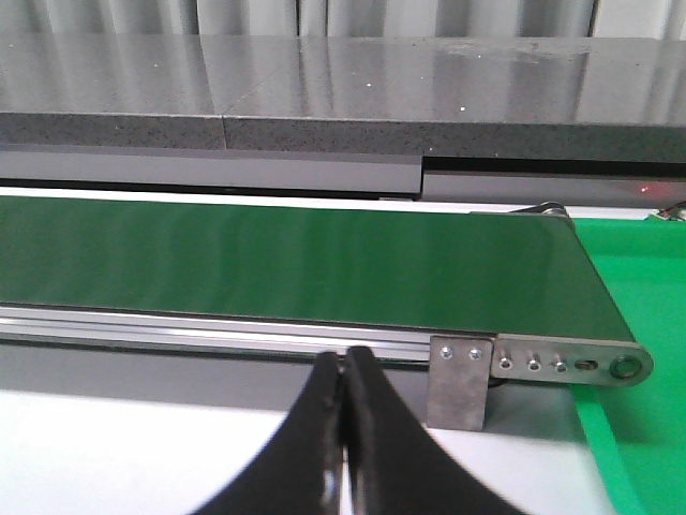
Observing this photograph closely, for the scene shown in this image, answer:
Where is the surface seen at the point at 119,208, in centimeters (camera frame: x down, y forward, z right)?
(-3.0, 43.1, -17.9)

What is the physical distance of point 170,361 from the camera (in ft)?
1.24

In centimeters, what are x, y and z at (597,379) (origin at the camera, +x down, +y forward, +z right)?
(7.2, 28.5, 13.8)

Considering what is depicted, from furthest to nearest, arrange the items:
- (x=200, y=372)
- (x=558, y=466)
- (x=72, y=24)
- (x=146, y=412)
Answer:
(x=72, y=24) > (x=200, y=372) > (x=146, y=412) > (x=558, y=466)

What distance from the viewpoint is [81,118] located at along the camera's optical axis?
1.958ft

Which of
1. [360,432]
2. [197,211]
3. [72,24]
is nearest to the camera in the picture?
[360,432]

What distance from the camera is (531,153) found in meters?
0.55

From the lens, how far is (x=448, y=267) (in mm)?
348

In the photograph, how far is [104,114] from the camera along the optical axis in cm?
59.1

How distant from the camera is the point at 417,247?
0.37 m

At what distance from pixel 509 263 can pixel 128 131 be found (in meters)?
0.45

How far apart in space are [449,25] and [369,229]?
85.6 cm

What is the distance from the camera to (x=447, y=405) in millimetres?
312

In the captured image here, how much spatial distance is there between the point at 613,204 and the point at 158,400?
1.665 feet

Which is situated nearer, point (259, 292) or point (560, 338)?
point (560, 338)

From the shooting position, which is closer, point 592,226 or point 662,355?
point 662,355

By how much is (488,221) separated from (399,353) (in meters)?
0.15

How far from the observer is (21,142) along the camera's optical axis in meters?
0.62

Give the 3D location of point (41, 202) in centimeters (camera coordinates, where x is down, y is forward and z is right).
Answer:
(-3.6, 44.4, -24.9)

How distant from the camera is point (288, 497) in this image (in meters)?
0.06

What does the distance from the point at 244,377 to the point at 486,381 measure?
16.1 cm

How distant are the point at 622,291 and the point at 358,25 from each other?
2.847 ft

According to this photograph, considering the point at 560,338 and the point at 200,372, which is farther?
the point at 200,372
